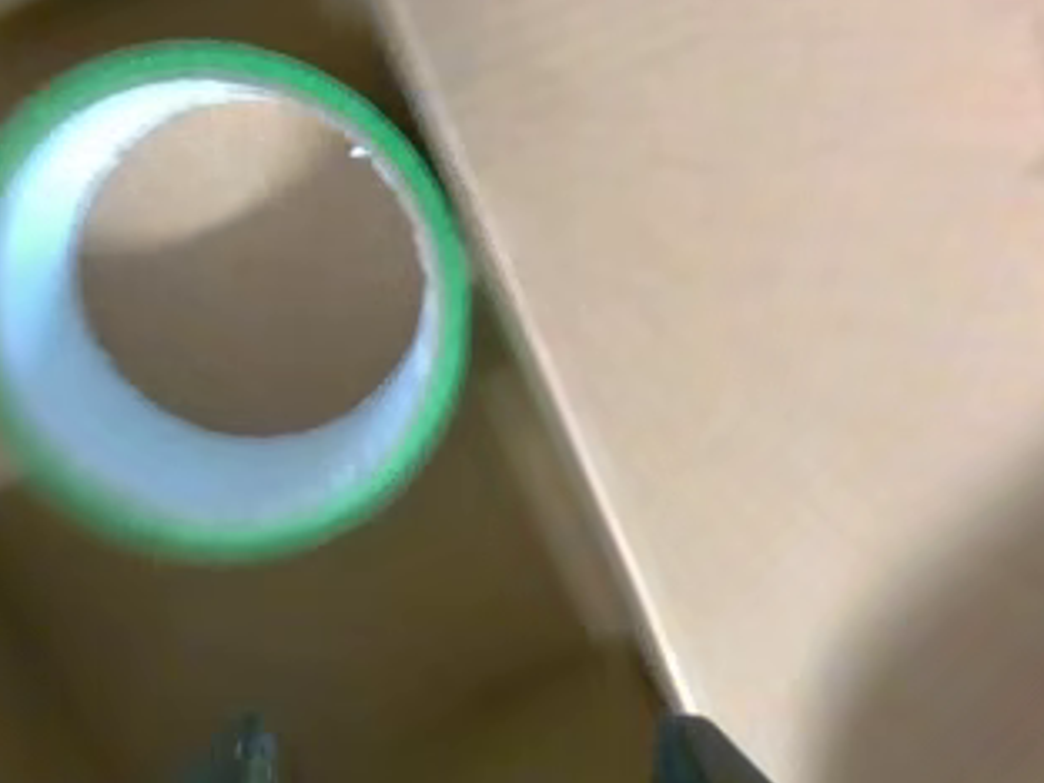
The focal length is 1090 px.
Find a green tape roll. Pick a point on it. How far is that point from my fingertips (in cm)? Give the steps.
Where the fingertips would meet: pixel (466, 766), depth: about 9.5 cm
Green tape roll: pixel (205, 493), depth: about 22.0 cm
Forward = object depth - fingertip depth = 22.0 - 9.5 = 12.5 cm
Right of the fingertips: about -5.3 cm
Down from the fingertips: about -0.9 cm
Straight-line distance = sqrt(forward^2 + right^2 + down^2) = sqrt(12.5^2 + (-5.3)^2 + (-0.9)^2) = 13.6 cm
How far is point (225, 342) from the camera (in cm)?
24.3
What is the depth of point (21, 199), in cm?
19.4
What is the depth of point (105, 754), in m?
0.264
